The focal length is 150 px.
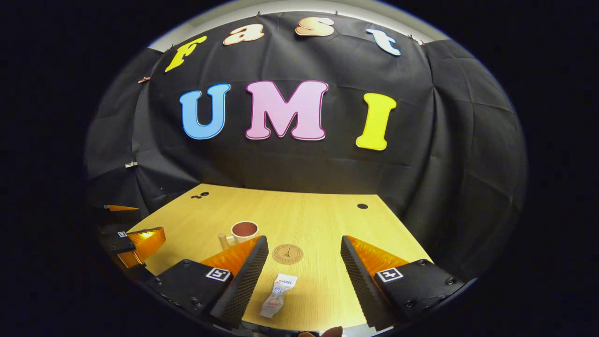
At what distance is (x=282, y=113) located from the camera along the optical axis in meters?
0.604

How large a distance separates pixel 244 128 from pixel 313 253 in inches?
25.06

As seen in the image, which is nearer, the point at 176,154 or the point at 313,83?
the point at 313,83

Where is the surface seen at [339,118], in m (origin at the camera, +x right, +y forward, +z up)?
(0.175, 0.608, 0.273)

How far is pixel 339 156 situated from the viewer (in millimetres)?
693

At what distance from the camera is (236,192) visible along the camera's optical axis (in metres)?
0.775

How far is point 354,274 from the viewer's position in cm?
8.4

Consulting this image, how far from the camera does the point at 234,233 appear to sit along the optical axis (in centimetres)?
33.9

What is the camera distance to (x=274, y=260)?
350 millimetres

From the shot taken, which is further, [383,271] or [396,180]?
[396,180]

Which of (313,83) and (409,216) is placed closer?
(313,83)

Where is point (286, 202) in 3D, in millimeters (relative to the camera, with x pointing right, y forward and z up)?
(-65, 698, -160)

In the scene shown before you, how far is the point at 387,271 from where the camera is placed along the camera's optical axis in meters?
0.063

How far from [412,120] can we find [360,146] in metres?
0.350

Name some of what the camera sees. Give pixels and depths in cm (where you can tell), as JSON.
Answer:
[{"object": "cup", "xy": [244, 231], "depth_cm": 37.6}, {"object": "round brown coaster", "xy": [287, 253], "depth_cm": 37.7}, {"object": "small white toothpaste tube", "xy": [278, 295]}]

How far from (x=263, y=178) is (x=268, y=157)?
0.435ft

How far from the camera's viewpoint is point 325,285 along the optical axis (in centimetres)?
26.1

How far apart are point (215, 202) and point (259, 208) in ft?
0.807
